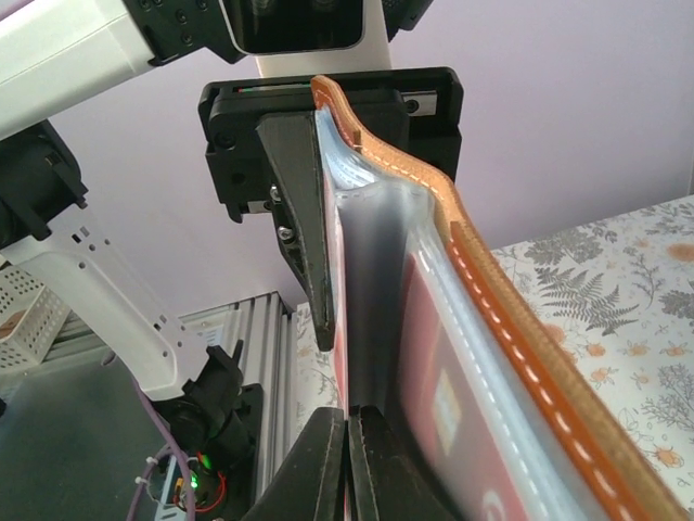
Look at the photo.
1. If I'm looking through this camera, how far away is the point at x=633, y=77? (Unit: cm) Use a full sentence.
The camera sees the point at x=633, y=77 at a depth of 65.7cm.
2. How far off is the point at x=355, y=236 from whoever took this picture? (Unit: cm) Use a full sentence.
The camera is separated from the point at x=355, y=236 by 8.4cm.
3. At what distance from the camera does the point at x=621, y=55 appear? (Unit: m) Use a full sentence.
The point at x=621, y=55 lies at roughly 0.640m from the camera.
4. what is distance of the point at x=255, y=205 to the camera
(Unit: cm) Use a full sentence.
The z-distance from the camera to the point at x=255, y=205 is 19.6cm.
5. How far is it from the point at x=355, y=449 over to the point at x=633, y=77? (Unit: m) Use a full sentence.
The actual distance between the point at x=355, y=449 and the point at x=633, y=77 is close to 0.766m.
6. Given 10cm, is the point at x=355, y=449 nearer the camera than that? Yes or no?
yes
